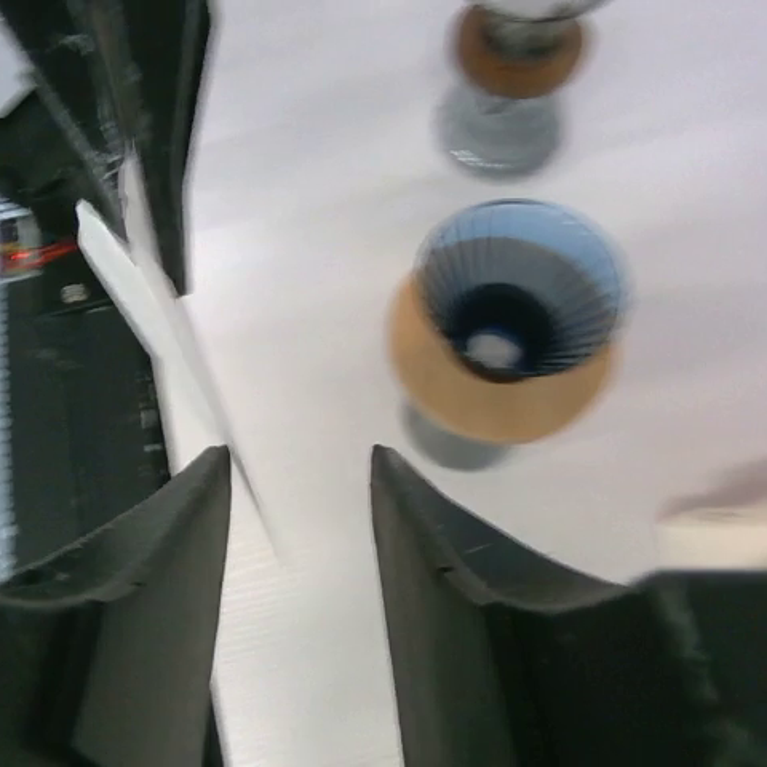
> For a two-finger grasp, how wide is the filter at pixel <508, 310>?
11.6 centimetres
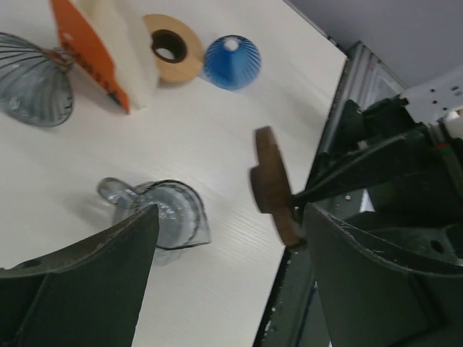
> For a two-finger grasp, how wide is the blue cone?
9.5 centimetres
